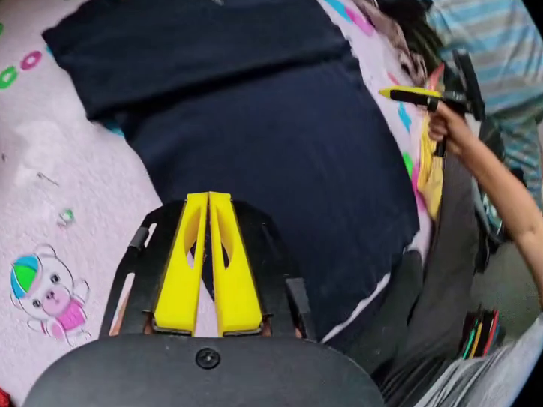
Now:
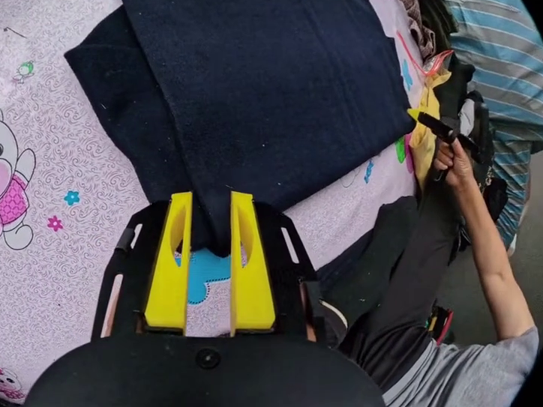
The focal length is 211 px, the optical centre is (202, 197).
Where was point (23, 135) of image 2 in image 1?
[76, 269]
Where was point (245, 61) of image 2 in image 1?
[245, 187]
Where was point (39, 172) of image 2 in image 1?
[93, 296]
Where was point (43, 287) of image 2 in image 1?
hidden
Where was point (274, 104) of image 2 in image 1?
[274, 217]
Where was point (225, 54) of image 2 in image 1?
[227, 185]
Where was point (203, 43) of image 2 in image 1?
[208, 180]
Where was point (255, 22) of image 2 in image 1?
[249, 144]
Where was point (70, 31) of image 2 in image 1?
[96, 180]
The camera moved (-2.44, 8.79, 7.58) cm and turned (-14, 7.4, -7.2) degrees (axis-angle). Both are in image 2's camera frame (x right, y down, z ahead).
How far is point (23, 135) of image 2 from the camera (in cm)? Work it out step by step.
In image 1: (76, 269)
Lens distortion: too large to triangulate
Depth by eye ≈ 18.8 cm
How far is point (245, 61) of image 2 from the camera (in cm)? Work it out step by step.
In image 1: (245, 187)
Lens distortion: too large to triangulate
Depth by eye ≈ 23.8 cm
